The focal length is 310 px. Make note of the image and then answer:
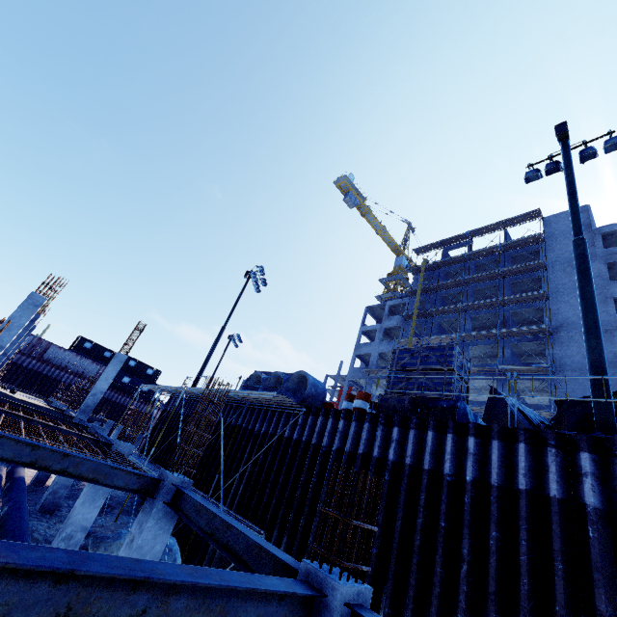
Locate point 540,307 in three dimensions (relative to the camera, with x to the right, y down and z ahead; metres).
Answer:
(23.62, -0.15, 31.42)

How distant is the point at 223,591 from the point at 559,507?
6.17 metres

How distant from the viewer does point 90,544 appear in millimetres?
10055

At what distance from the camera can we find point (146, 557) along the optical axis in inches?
247

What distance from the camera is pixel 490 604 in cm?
552

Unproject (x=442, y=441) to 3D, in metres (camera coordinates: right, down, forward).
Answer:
(3.37, 3.32, 7.73)

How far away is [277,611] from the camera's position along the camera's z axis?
299cm

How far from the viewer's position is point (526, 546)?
5617mm

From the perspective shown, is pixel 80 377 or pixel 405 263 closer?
pixel 80 377

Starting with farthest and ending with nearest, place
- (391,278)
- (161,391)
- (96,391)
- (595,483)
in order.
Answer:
(391,278) > (161,391) > (96,391) > (595,483)

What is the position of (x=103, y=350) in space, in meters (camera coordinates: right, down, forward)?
(-30.51, 6.24, 45.94)

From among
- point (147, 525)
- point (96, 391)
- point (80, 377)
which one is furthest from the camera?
point (80, 377)

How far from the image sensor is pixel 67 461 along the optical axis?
5.91m

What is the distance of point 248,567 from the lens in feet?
14.5

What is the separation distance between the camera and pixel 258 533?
9.38m

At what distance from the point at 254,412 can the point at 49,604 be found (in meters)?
12.0

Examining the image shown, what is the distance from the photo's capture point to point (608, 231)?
3094cm

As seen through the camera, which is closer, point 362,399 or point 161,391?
point 362,399

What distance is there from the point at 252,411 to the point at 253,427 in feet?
2.78

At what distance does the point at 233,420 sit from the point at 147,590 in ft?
41.7

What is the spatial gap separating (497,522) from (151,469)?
14.4 metres

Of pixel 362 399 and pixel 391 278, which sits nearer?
pixel 362 399

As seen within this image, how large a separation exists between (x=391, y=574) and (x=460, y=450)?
3.09m
